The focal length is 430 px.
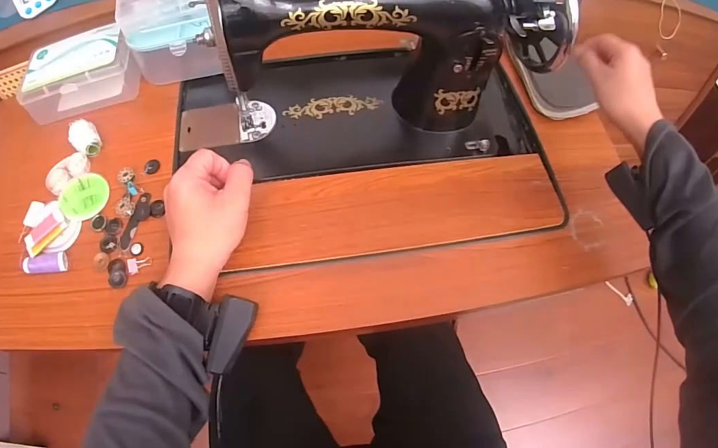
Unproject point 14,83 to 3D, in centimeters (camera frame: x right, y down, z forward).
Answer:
(-54.5, -23.2, 48.7)

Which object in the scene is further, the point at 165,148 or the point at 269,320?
the point at 165,148

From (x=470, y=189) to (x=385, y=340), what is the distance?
299mm

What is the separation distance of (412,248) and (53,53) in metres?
0.523

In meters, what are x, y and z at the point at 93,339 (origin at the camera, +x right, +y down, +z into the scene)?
(-0.257, 0.115, 0.347)

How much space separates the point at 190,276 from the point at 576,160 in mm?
446

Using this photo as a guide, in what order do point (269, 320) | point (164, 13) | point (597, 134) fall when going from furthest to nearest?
point (597, 134)
point (164, 13)
point (269, 320)

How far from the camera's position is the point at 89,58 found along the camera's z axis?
42.2 cm

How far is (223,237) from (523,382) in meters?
0.991

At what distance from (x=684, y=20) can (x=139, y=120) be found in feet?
3.787

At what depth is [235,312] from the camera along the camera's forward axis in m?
0.336

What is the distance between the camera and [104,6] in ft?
1.516

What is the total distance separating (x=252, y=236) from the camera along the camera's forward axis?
1.339 ft

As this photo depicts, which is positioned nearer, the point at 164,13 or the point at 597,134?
the point at 164,13

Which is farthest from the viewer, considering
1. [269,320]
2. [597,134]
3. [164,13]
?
[597,134]

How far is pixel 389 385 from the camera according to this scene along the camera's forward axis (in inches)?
23.02

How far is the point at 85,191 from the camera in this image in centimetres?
40.7

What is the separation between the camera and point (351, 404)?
1.013 m

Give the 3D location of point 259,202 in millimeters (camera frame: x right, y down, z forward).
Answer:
(-103, -22, 433)

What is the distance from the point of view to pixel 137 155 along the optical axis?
0.440 metres

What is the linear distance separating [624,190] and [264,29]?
37.3 centimetres

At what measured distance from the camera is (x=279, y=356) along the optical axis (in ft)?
1.873
